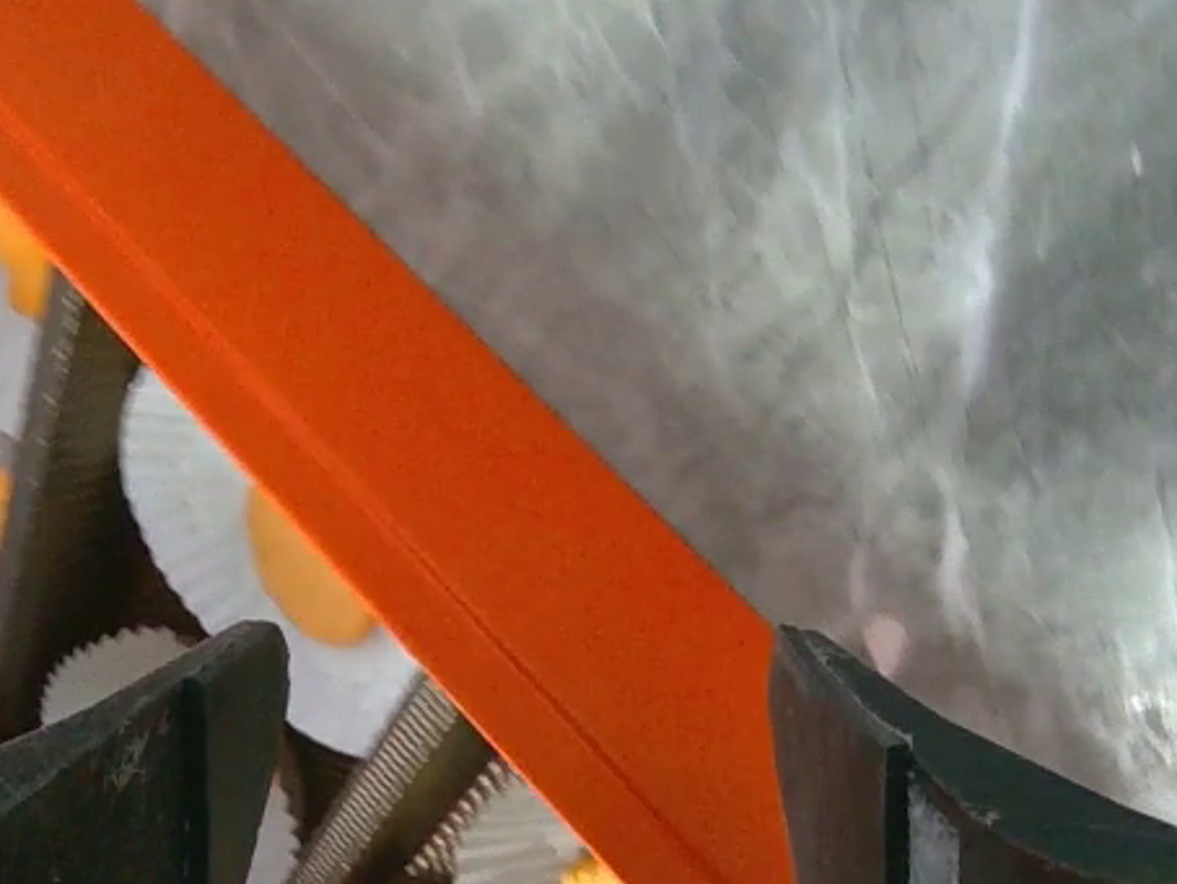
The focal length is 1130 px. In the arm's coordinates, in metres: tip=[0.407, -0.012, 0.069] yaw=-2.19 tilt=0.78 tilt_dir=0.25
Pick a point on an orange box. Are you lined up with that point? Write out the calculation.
Orange box: at (569, 618)
Where the gripper would land if it went straight down: (744, 511)
Offset right in the image ≈ -0.011 m
Offset up in the image ≈ -0.009 m
Image right, in the arm's axes = (cos(yaw), sin(yaw)) = (cos(-2.19), sin(-2.19)) = (-0.580, -0.814)
Image up, in the arm's axes = (-sin(yaw), cos(yaw)) = (0.814, -0.580)
Move = offset right × image right + offset up × image up = -0.011 × (-0.580, -0.814) + (-0.009) × (0.814, -0.580) = (-0.001, 0.014) m
Target = tip + move = (0.407, -0.012) + (-0.001, 0.014) = (0.406, 0.002) m
Length of the move = √((-0.001)² + 0.014²) = 0.014 m
Lined up (within 0.02 m)? 0.014 < 0.02, so yes
